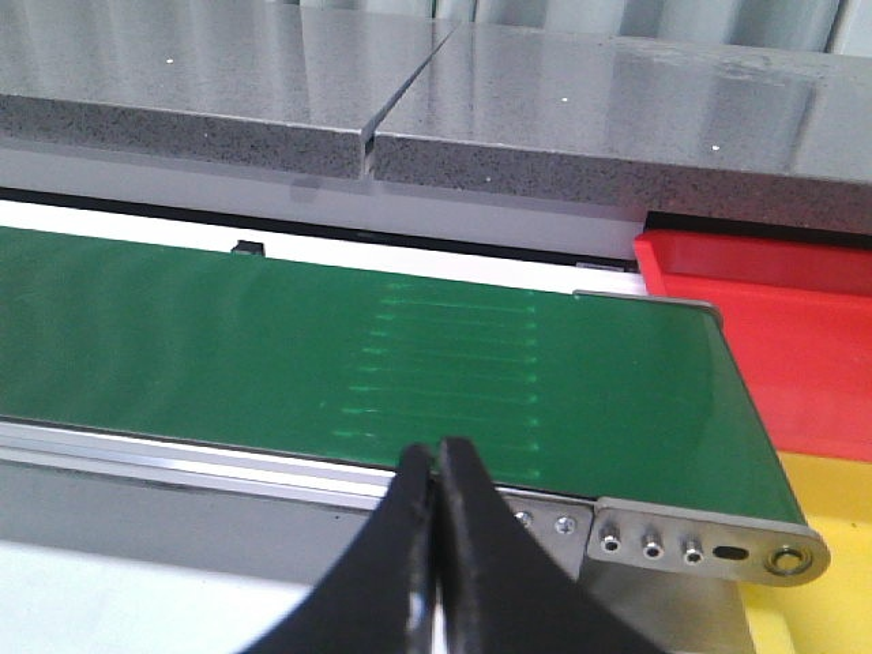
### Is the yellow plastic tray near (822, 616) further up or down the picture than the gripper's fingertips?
Down.

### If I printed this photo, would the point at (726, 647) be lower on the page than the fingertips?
Yes.

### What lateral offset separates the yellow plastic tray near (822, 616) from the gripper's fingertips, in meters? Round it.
0.16 meters to the right.

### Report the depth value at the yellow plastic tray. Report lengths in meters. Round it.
0.28 meters.

